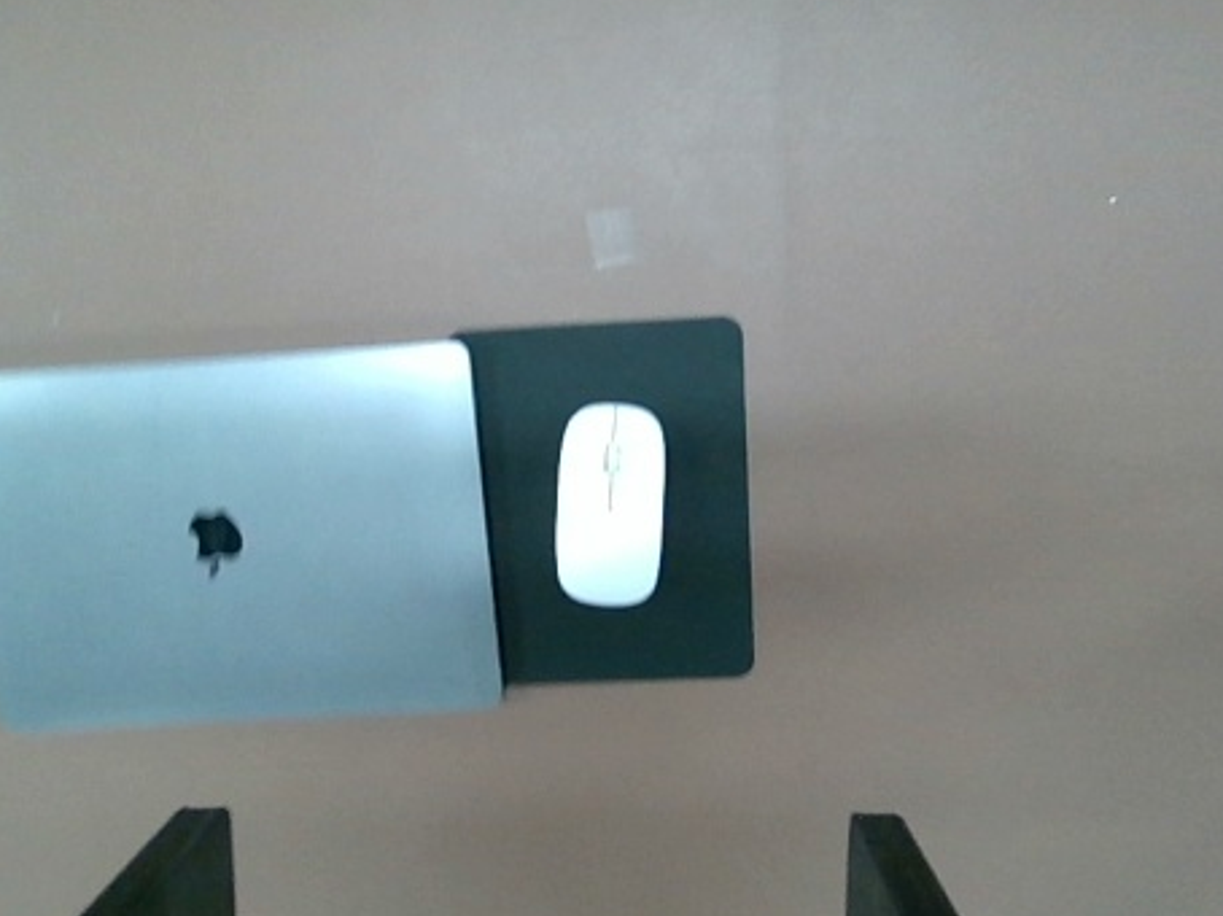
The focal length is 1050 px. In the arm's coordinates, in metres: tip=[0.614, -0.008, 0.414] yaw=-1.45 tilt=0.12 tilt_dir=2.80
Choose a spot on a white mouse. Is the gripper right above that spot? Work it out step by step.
White mouse: at (615, 443)
Going straight down, the gripper lands at: (632, 404)
Gap right in the picture ≈ -0.010 m
Gap up in the picture ≈ -0.021 m
Picture right, in the arm's axes = (cos(yaw), sin(yaw)) = (cos(-1.45), sin(-1.45)) = (0.121, -0.993)
Picture up, in the arm's axes = (-sin(yaw), cos(yaw)) = (0.993, 0.121)
Move = gap right × picture right + gap up × picture up = -0.010 × (0.121, -0.993) + (-0.021) × (0.993, 0.121) = (-0.022, 0.007) m
New position = tip + move = (0.614, -0.008) + (-0.022, 0.007) = (0.592, -0.001) m
Length of the move = √((-0.022)² + 0.007²) = 0.023 m
Lined up (within 0.02 m)? 0.023 ≥ 0.02, so no
